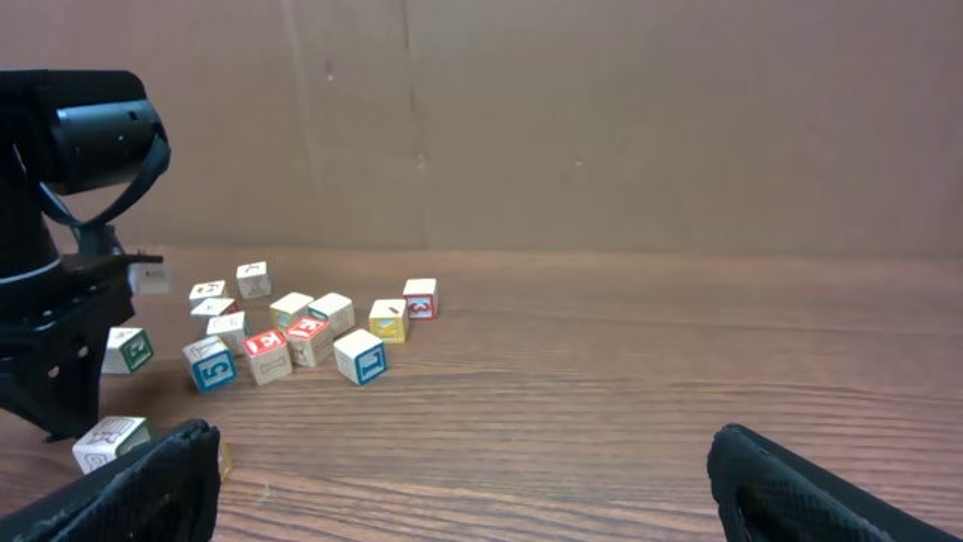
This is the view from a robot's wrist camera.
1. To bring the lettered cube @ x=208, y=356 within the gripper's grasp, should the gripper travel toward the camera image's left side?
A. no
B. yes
B
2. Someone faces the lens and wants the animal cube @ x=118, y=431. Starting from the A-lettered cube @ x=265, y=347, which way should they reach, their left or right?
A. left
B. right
B
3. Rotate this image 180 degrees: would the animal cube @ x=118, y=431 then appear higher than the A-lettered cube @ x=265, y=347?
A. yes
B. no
A
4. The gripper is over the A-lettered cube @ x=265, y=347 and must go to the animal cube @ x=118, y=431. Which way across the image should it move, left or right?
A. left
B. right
A
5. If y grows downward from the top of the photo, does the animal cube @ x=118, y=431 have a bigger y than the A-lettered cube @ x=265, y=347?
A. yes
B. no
A
